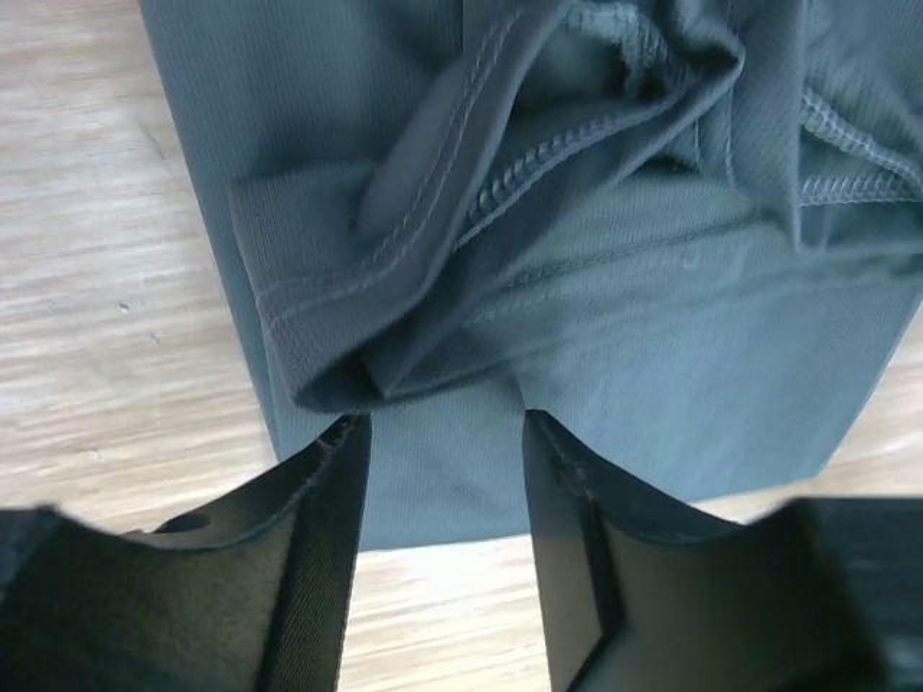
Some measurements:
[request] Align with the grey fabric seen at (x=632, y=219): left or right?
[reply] right
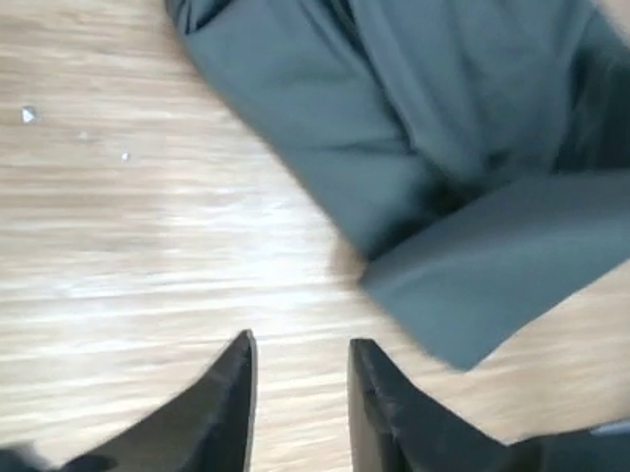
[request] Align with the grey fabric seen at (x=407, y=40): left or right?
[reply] right
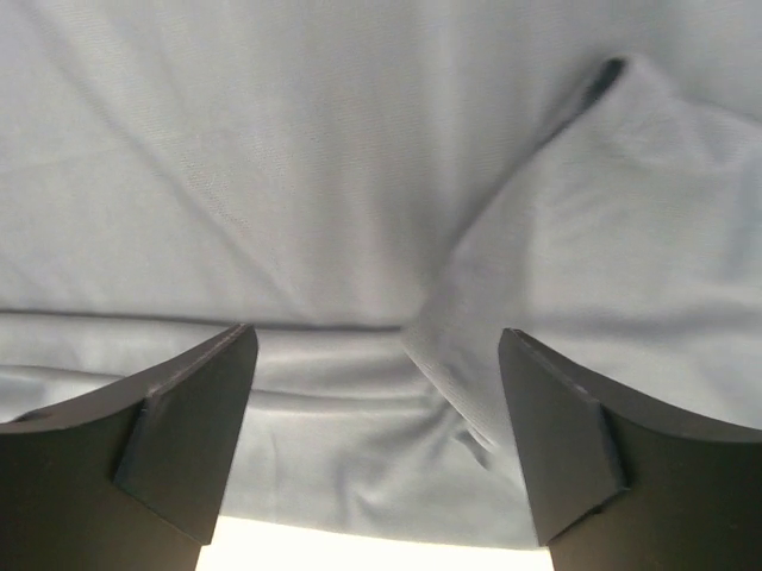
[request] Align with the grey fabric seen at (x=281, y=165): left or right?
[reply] left
